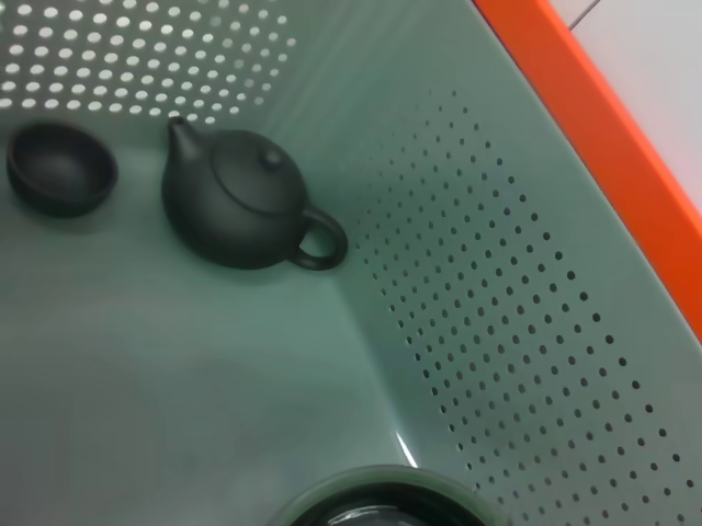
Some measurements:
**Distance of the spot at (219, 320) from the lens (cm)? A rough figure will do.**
34 cm from the camera.

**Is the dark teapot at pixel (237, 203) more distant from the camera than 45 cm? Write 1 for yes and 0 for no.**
0

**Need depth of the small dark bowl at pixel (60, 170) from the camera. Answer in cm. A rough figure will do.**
The camera is 32 cm from the small dark bowl at pixel (60, 170).

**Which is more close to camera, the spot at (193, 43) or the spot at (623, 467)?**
The spot at (623, 467) is closest.

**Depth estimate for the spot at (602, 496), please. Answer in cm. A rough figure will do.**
Depth: 28 cm.

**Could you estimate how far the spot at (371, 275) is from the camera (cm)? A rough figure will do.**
Maybe 37 cm.

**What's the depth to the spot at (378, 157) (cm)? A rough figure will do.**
Looks like 35 cm.

